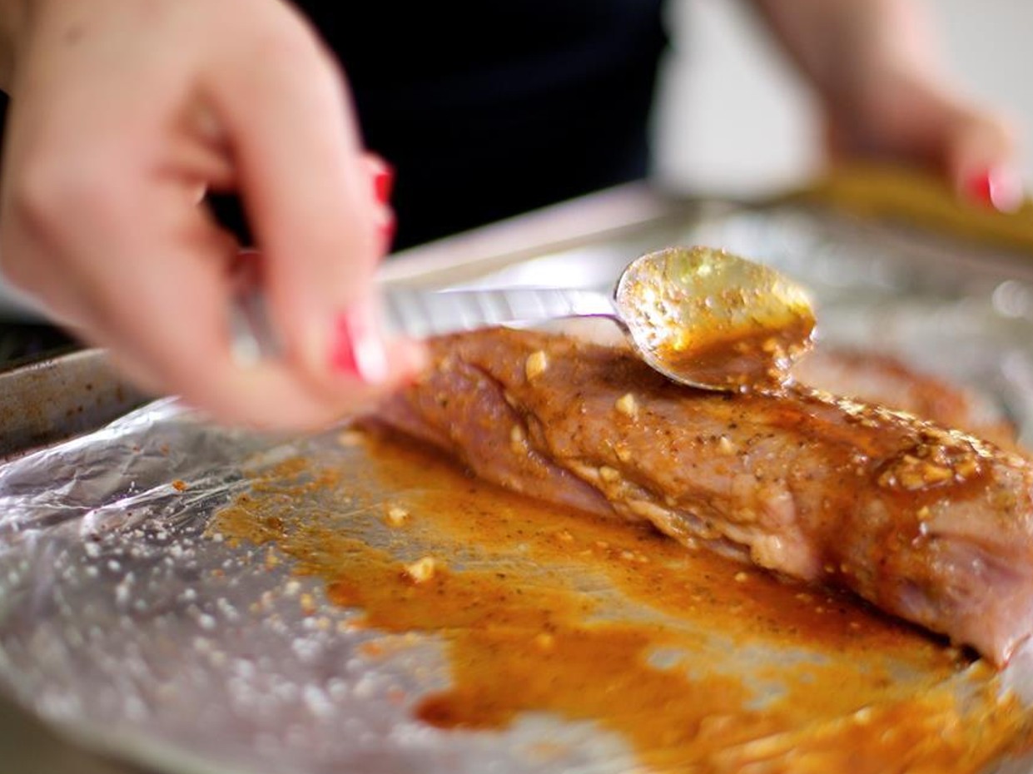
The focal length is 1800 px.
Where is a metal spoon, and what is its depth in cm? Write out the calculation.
Pixel: (649, 304)
Edges: (232, 313), (813, 317)
Span in pixels = √((813 − 232)² + (317 − 313)²) = 581 px
Physical span ≈ 15.0 cm
Depth = focal length × physical span ÷ span in pixels = 1800 × 15.0 ÷ 581 = 46.5 cm
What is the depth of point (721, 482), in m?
0.444
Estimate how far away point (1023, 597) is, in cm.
41.1
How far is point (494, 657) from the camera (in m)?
0.402
